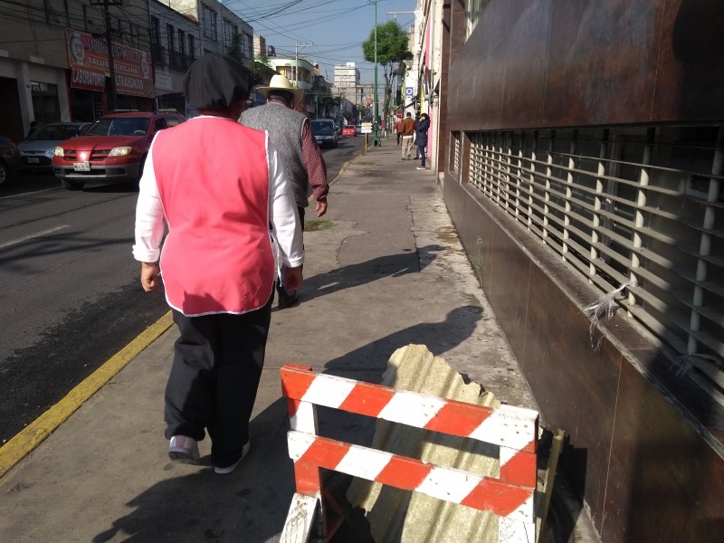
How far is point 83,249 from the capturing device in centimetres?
816

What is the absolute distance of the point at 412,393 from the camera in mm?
2152

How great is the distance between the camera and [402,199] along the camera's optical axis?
12992 mm

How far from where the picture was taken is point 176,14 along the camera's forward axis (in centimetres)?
3966

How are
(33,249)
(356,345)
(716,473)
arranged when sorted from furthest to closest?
(33,249) → (356,345) → (716,473)

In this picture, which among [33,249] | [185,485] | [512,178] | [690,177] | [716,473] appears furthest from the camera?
[33,249]

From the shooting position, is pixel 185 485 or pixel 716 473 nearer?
pixel 716 473

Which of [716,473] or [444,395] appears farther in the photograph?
[444,395]

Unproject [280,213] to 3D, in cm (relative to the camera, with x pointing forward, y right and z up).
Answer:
(281, -38, 27)

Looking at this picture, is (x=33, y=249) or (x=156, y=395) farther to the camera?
(x=33, y=249)

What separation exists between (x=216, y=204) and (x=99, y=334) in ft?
9.90

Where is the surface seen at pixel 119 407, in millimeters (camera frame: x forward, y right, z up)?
(3617, -1455, -819)

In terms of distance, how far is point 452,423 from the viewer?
2.08m

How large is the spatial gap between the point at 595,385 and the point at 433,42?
1856cm

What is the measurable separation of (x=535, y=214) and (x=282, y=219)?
8.50ft

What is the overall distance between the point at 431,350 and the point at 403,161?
20.9 metres

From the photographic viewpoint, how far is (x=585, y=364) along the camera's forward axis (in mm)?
2635

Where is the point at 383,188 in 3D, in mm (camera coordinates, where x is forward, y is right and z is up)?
(15008, 530, 2065)

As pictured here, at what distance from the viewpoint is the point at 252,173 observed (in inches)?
104

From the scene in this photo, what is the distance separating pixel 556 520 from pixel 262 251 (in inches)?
68.4

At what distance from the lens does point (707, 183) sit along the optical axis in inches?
83.1

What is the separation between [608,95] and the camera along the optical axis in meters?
2.59

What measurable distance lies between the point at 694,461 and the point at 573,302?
3.92ft
